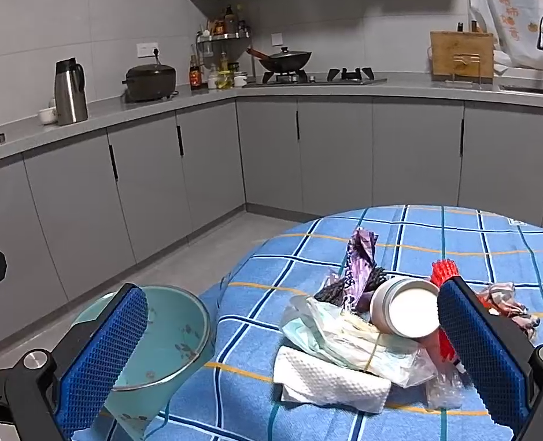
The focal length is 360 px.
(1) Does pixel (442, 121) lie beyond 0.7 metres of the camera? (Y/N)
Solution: Y
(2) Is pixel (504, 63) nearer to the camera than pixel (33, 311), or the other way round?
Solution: pixel (33, 311)
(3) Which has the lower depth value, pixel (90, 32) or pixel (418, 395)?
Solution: pixel (418, 395)
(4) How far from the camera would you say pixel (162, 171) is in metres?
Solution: 1.63 metres
